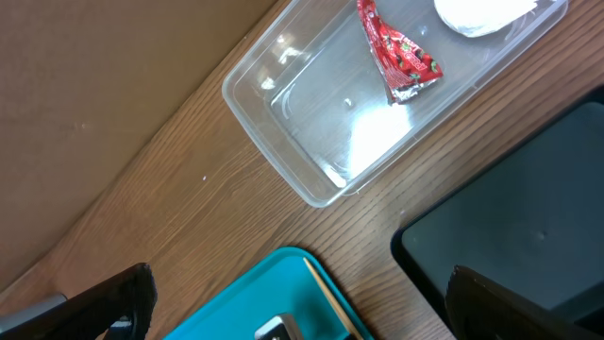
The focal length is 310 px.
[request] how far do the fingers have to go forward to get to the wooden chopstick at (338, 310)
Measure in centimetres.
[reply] Around 21.4cm forward.
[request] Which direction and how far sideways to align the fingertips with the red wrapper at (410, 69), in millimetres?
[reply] Maybe 129mm right.
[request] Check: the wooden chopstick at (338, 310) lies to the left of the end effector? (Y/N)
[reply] N
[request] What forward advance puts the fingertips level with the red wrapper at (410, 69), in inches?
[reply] Something like 12.1in.
